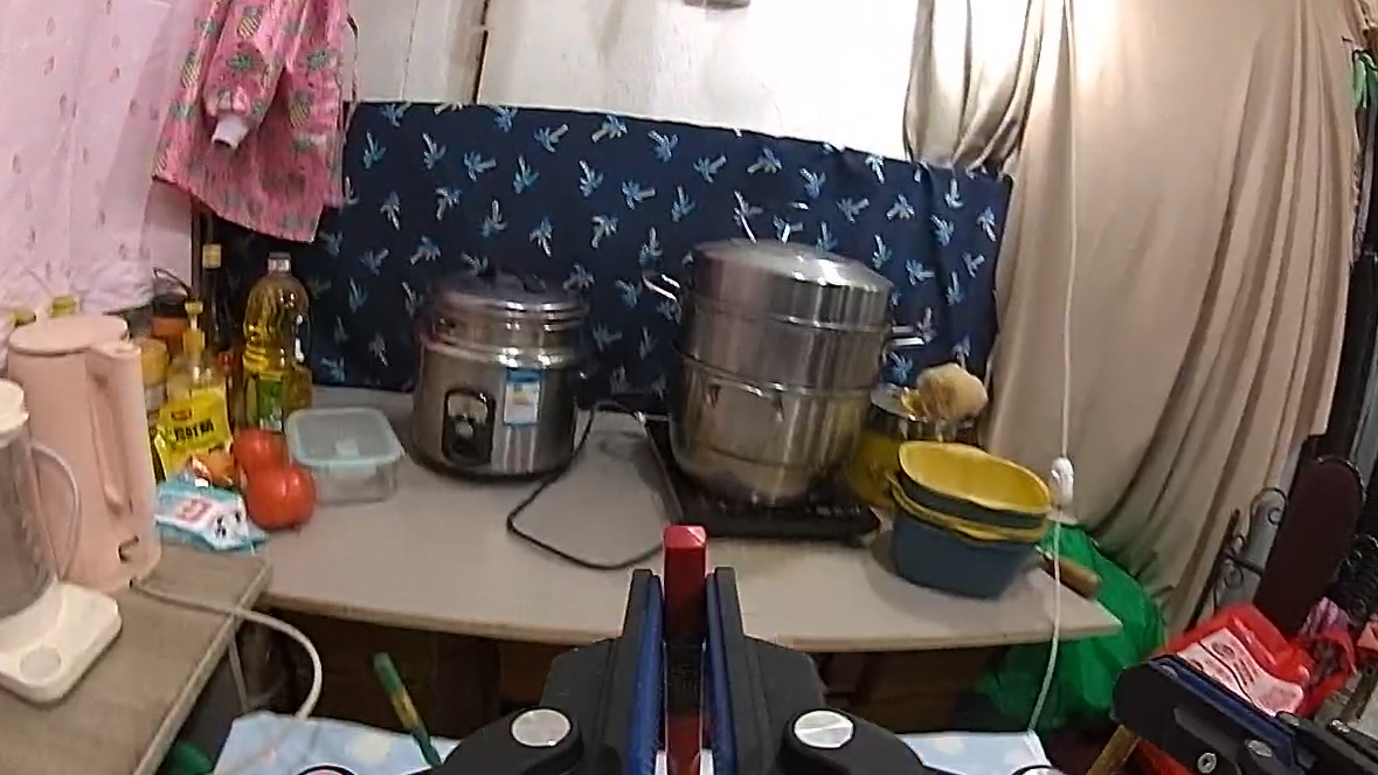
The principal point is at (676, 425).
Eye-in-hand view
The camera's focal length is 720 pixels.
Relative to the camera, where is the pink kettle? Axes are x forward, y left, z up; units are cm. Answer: (46.8, 51.9, -4.1)
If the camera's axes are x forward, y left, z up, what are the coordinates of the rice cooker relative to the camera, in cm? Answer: (91.4, 23.5, 1.4)
